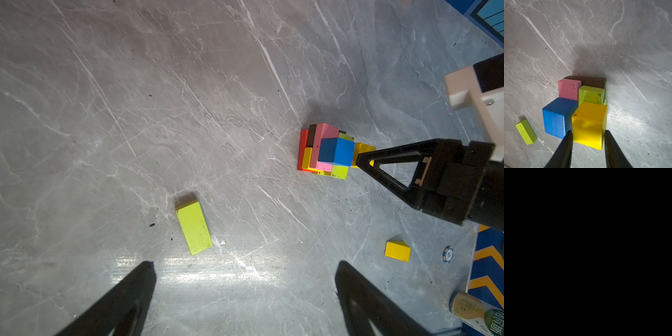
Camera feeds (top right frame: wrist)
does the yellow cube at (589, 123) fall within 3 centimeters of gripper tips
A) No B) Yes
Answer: B)
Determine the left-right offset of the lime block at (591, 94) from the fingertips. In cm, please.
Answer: 0.5 centimeters to the right.
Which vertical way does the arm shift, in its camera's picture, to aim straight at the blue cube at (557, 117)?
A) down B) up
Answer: B)
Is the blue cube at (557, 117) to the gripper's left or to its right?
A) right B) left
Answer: B)
